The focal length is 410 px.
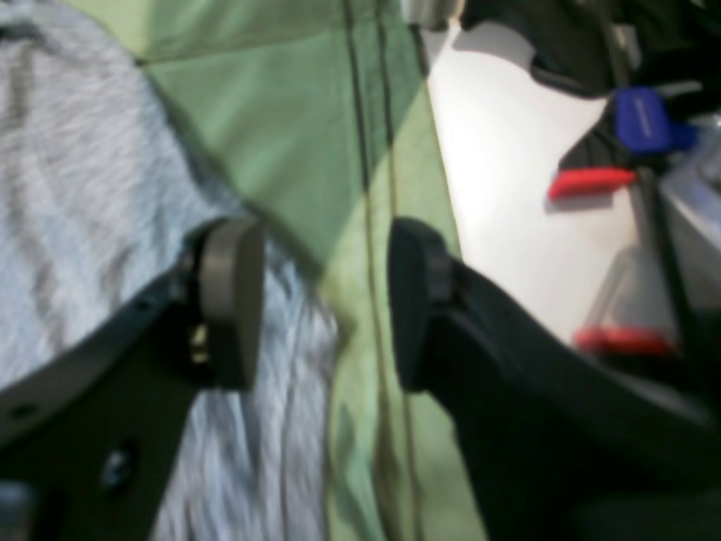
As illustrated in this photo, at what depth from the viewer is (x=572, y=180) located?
0.212 meters

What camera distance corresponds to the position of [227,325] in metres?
0.083

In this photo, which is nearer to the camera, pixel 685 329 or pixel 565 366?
pixel 565 366

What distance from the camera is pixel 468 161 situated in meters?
0.220

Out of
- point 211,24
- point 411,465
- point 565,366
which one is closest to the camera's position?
point 565,366

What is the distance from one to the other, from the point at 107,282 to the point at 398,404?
16.3 cm

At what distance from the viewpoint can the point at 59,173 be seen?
0.750ft

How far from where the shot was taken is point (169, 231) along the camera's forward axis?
21.5cm

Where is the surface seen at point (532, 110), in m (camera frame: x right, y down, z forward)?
(0.092, -0.086, 0.230)

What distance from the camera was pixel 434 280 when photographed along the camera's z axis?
0.083 metres

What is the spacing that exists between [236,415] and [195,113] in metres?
0.173

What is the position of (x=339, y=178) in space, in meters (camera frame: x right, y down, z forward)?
(-0.012, -0.049, 0.219)

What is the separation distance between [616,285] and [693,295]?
2.8 centimetres

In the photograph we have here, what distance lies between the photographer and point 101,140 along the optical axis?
233 mm

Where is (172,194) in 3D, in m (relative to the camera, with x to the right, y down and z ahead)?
(-0.105, -0.042, 0.221)

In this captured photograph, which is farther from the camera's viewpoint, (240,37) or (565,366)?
(240,37)

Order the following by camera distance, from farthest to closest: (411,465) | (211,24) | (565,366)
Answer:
(211,24) → (411,465) → (565,366)

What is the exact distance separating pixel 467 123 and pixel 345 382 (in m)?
0.150

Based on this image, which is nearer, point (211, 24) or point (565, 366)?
point (565, 366)

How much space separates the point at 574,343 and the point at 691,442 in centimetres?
15.7

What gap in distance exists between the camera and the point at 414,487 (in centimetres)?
18.0

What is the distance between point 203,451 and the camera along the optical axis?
0.606ft

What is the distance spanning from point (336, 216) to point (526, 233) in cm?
9.4
